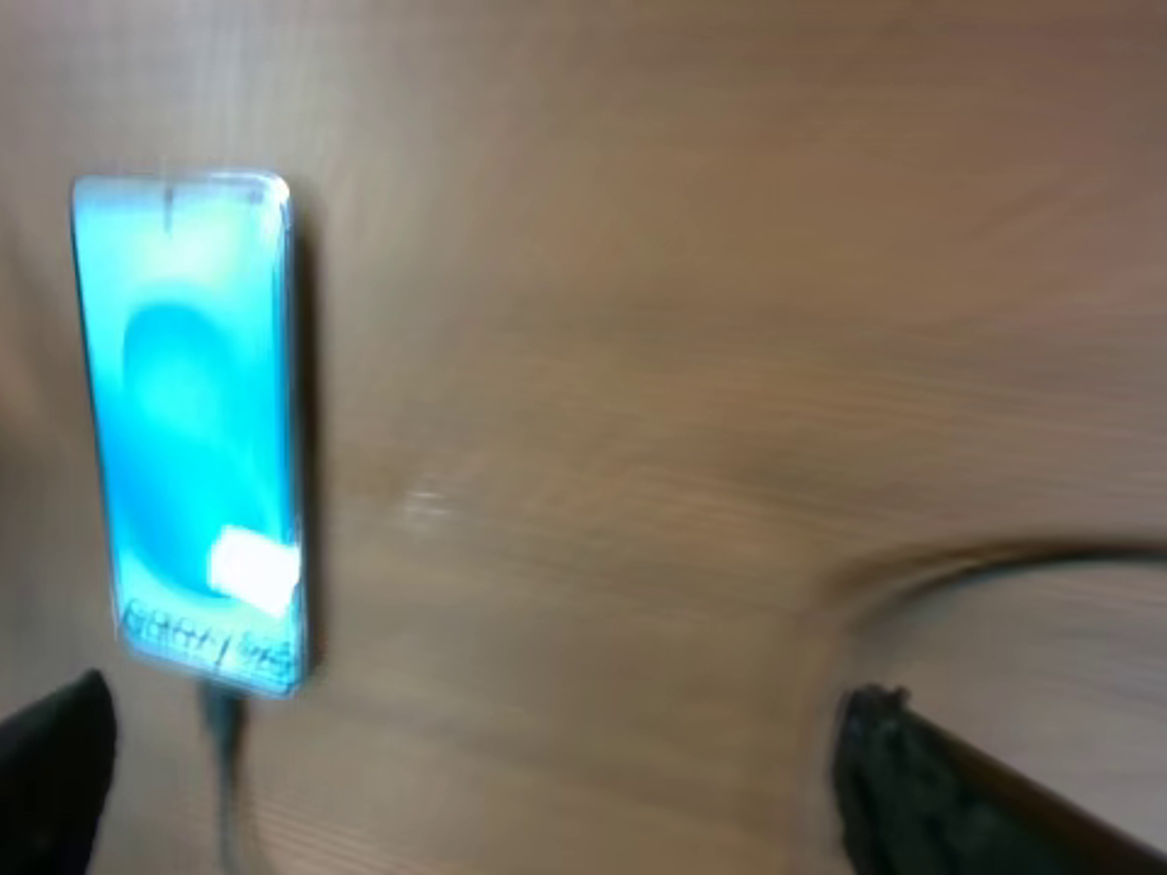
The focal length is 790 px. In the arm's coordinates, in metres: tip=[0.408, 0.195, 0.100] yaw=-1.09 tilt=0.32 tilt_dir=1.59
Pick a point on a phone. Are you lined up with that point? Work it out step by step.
Phone: at (183, 241)
Going straight down, the gripper lands at: (608, 452)
Error right in the picture ≈ -0.115 m
Error up in the picture ≈ 0.049 m
Picture right, in the arm's axes = (cos(yaw), sin(yaw)) = (cos(-1.09), sin(-1.09)) = (0.462, -0.887)
Picture up, in the arm's axes = (-sin(yaw), cos(yaw)) = (0.887, 0.462)
Move = error right × picture right + error up × picture up = -0.115 × (0.462, -0.887) + 0.049 × (0.887, 0.462) = (-0.010, 0.125) m
Goal = tip + move = (0.408, 0.195) + (-0.010, 0.125) = (0.398, 0.320) m
Length of the move = √((-0.010)² + 0.125²) = 0.125 m
Lined up (within 0.02 m)? 0.125 ≥ 0.02, so no
